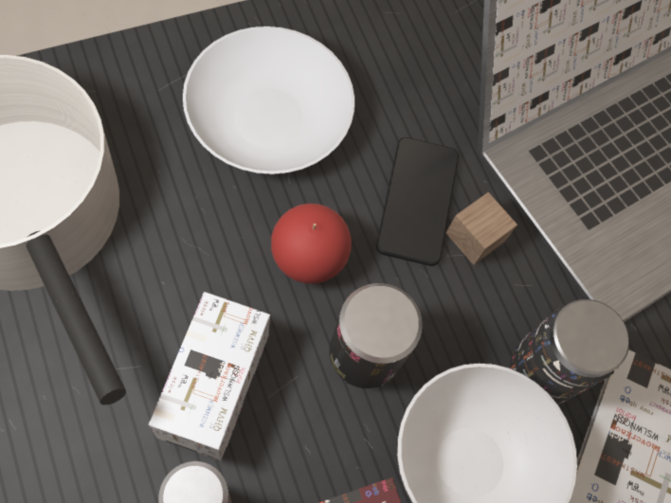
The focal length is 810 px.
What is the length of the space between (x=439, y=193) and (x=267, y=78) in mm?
235

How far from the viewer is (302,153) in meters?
0.88

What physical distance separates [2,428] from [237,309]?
24.7 centimetres

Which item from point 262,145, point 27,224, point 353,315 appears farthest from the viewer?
point 262,145

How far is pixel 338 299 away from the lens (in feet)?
2.73

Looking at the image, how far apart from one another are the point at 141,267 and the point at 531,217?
16.39 inches

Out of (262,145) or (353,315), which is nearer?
(353,315)

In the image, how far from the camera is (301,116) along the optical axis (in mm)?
903

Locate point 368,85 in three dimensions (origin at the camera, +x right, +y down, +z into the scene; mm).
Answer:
(38, -191, 932)

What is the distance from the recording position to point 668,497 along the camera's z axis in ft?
2.54

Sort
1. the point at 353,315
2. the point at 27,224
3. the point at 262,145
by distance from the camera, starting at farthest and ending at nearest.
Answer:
the point at 262,145
the point at 27,224
the point at 353,315

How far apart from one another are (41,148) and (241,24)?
0.27m

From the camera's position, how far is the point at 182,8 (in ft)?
5.54

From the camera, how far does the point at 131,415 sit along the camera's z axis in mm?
768

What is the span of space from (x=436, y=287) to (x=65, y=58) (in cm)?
48.4

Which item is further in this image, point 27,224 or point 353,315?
point 27,224

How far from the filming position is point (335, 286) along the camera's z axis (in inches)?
32.93

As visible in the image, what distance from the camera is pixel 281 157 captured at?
878 millimetres

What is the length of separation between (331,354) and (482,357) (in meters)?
0.16

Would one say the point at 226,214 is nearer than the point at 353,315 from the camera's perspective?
No

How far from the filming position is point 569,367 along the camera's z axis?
702mm

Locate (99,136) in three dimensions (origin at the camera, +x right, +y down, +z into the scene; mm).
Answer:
(-238, -116, 816)

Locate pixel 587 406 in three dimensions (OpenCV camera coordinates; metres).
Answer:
(0.254, 0.157, 0.814)
